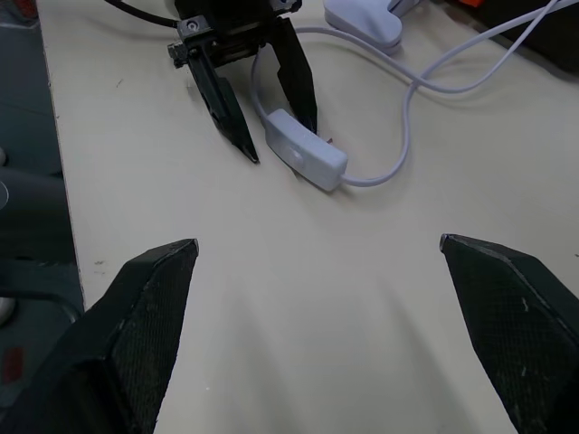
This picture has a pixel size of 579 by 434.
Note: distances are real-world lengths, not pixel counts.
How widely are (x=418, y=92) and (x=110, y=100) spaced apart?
233mm

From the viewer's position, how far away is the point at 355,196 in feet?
0.76

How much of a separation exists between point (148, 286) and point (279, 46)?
0.692ft

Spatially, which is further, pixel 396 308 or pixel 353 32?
pixel 353 32

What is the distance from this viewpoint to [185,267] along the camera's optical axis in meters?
0.09

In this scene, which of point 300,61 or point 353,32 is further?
point 353,32

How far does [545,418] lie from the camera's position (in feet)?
0.20

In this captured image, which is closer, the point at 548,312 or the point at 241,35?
the point at 548,312

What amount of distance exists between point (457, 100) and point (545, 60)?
108 millimetres

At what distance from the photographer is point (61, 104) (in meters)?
0.24

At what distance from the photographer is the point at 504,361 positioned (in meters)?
0.07

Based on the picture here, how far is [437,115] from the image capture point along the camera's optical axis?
0.28m

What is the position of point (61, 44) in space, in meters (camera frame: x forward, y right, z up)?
(0.269, -0.171, 0.132)

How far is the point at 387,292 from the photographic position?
203 mm

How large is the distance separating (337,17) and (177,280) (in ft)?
0.93

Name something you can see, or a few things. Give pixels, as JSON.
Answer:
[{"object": "cord", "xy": [407, 136]}]

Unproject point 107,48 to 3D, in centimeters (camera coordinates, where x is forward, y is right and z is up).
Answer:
(27.0, -13.6, 13.0)

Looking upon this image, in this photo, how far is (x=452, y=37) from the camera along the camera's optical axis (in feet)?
1.06
